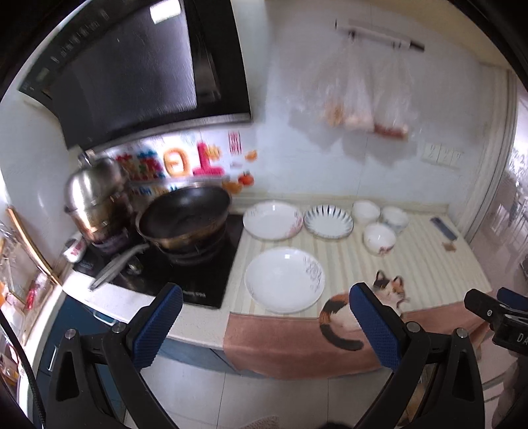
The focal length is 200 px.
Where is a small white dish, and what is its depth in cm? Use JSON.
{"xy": [284, 279], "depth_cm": 53.7}
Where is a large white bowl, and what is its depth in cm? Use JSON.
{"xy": [378, 237], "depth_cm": 61.1}
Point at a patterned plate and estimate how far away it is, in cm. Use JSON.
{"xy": [332, 222], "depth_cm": 71.9}
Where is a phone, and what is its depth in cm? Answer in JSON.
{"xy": [437, 221], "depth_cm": 68.5}
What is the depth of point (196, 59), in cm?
38.5
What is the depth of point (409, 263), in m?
0.541
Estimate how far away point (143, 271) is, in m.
0.558
